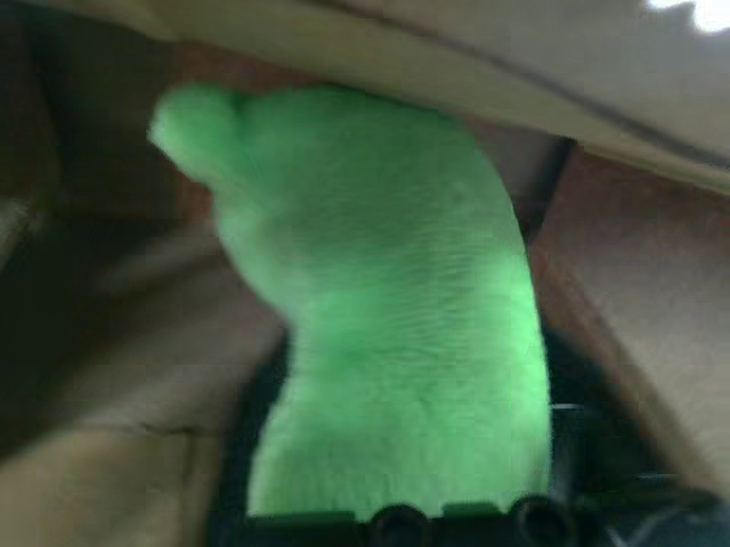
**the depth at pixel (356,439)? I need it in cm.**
Around 6.1 cm

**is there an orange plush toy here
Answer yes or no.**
No

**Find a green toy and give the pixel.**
(388,331)

